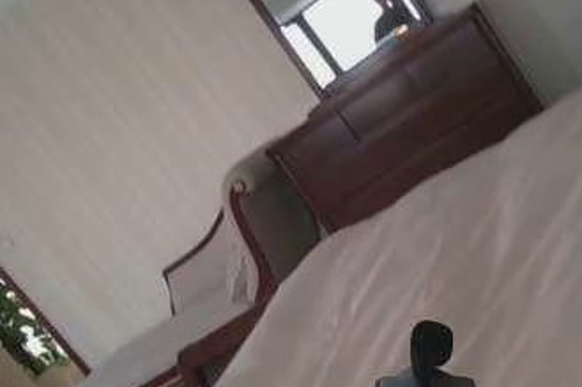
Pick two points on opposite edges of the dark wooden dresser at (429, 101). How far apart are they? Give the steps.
Actual size: about 112.3 cm
Endpoints: (294, 181), (508, 55)
Size in pixels = sqrt((508 - 294)^2 + (181 - 55)^2) = 248 px
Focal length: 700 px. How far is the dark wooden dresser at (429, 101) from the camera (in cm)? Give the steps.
Depth = focal length * actual size / size in pixels = 700 * 112.3 / 248 = 317.0 cm
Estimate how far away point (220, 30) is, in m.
3.576
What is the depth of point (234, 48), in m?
3.595
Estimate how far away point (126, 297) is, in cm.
423.6
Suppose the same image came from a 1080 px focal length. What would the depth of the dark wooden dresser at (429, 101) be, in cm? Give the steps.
Depth = focal length * actual size / size in pixels = 1080 * 112.3 / 248 = 489.0 cm
